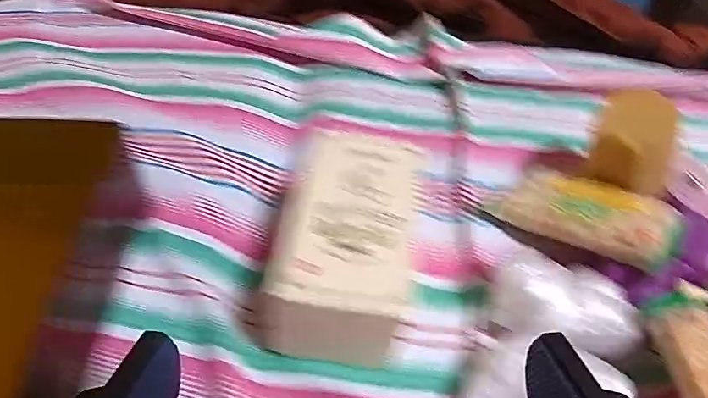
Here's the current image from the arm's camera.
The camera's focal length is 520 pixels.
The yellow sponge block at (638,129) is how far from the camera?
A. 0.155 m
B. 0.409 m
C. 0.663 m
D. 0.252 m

D.

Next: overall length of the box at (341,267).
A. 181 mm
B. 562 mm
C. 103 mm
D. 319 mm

C.

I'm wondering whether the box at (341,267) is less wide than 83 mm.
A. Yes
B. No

A.

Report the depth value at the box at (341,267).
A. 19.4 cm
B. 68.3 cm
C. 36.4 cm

A.

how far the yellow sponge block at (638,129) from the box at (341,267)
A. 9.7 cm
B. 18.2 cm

B.

